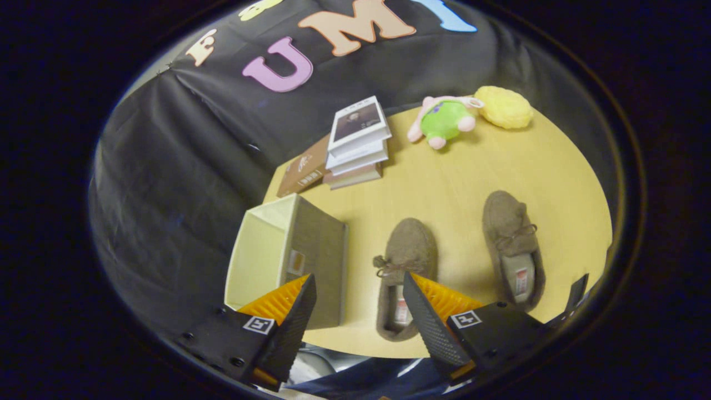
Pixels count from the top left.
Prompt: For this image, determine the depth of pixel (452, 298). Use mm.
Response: 91 mm

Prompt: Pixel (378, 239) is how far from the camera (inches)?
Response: 14.8 in

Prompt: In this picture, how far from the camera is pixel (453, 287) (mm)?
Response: 243 mm

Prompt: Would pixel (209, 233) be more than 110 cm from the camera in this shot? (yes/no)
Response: no

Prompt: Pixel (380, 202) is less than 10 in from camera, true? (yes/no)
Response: no

